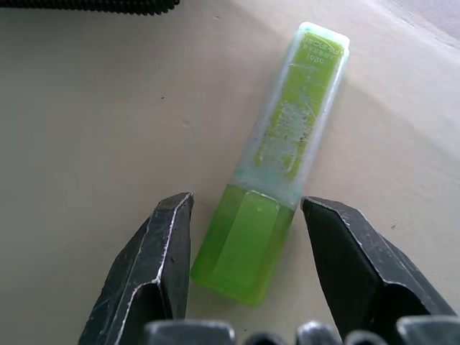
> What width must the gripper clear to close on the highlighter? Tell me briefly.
A grasp on the highlighter requires a jaw opening of about 2.3 cm.
